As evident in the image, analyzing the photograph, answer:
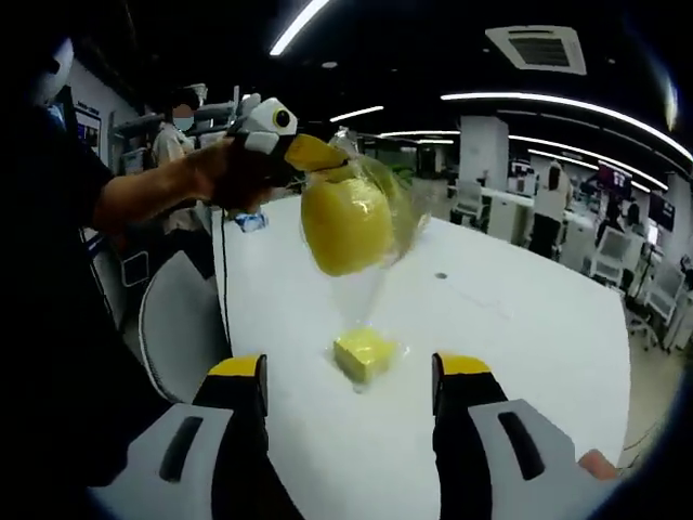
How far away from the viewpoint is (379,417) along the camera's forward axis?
10.73 inches

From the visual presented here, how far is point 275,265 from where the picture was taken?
2.404ft

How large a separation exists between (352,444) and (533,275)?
79.0cm

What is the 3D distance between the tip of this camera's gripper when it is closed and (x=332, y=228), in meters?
0.08

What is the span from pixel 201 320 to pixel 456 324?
55.6 centimetres

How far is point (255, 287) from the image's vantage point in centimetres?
60.8

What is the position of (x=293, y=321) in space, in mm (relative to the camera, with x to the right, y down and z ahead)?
(-121, 143, 484)

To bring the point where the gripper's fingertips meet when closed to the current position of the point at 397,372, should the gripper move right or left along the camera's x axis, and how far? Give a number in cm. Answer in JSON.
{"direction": "right", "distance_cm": 7.4}

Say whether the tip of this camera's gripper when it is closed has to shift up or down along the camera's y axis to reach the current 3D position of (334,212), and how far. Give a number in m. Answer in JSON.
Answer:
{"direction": "up", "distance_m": 0.084}

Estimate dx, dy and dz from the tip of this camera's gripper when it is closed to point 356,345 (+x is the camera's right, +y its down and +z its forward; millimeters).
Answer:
(3, 94, 238)

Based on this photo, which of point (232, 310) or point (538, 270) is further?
point (538, 270)

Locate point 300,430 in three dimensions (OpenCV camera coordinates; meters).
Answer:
(-0.068, 0.247, 0.251)

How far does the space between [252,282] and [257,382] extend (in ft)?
1.99

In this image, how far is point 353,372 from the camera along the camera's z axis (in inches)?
13.72

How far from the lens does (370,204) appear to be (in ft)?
0.48

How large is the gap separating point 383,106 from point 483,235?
4.87 metres

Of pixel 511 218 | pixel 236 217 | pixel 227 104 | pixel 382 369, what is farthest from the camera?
pixel 511 218

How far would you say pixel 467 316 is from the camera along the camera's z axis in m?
0.47

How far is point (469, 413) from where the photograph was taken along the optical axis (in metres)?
0.06

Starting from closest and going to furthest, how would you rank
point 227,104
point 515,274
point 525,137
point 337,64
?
point 515,274 → point 227,104 → point 337,64 → point 525,137

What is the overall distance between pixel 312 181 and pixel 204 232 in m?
1.25

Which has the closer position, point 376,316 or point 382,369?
point 382,369

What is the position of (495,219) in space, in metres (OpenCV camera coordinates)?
(2.004, -0.506, 2.636)

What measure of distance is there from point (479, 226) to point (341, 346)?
131.52 inches

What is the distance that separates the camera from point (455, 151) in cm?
481.8

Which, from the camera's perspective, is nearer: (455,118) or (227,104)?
(227,104)

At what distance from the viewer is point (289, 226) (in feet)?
3.79
